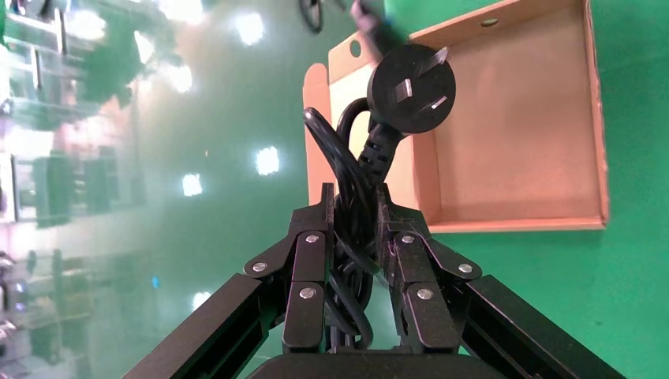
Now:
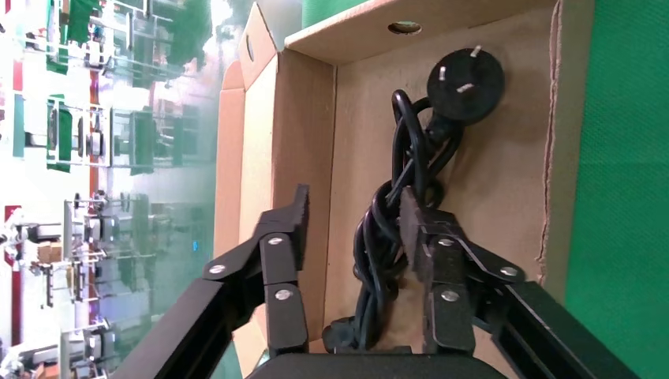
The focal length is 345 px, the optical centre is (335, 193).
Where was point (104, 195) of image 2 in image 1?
[6, 256]
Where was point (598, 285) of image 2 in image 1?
[608, 125]
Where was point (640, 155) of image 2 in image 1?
[615, 66]
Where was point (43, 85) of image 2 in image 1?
out of view
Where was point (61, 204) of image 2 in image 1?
out of view
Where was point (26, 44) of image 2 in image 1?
out of view
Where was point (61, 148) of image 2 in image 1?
out of view
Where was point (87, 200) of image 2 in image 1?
out of view
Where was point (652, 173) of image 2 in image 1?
[621, 72]
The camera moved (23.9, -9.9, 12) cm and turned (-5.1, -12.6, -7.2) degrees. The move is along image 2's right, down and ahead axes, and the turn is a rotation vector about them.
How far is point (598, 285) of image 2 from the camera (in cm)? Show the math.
Same point in image 1: (608, 125)
Lens distortion: small
Without the rotation = (608, 125) rotated by (5.1, 12.6, 7.2) degrees = (780, 121)
Shift in x = 780 − 598 = 182 px
Pixels from centre = 780 − 335 = 445 px
Depth = (focal length × move right − pixels from centre × move ahead) / shift = (345 × 23.9 − 445 × 12) / 182 = (8245.5 − 5340) / 182 = 2905.5 / 182 = 16.0 cm
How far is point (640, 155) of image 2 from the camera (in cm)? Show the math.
Same point in image 1: (615, 66)
Lens distortion: small
Without the rotation = (615, 66) rotated by (5.1, 12.6, 7.2) degrees = (810, 44)
Shift in x = 810 − 640 = 170 px
Pixels from centre = 810 − 335 = 475 px
Depth = (focal length × move right − pixels from centre × move ahead) / shift = (345 × 23.9 − 475 × 12) / 170 = (8245.5 − 5700) / 170 = 2545.5 / 170 = 15.0 cm
